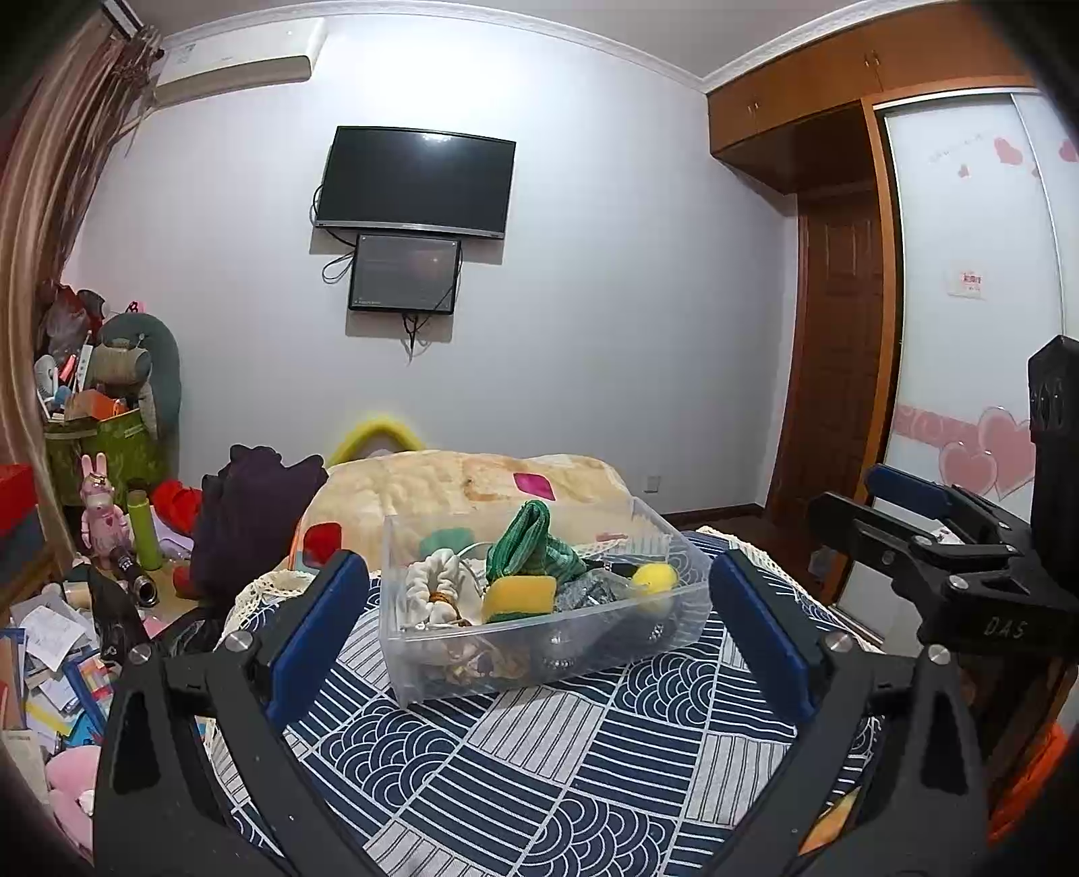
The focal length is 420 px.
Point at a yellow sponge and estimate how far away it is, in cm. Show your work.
Location: (520, 598)
Endpoints: (482, 601), (556, 590)
Span in the image = sqrt((556 - 482)**2 + (601 - 590)**2) = 75 px
Actual span ~ 4.9 cm
Depth = focal length * actual span / span in the image = 420 * 4.9 / 75 = 27.4 cm
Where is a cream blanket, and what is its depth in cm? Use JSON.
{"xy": [466, 493], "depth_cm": 80.4}
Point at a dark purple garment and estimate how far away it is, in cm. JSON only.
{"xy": [250, 520], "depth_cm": 60.1}
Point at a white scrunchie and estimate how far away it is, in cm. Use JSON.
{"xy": [439, 581], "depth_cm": 28.1}
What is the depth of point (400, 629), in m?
0.224
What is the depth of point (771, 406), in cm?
224.8
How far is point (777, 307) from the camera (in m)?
2.099
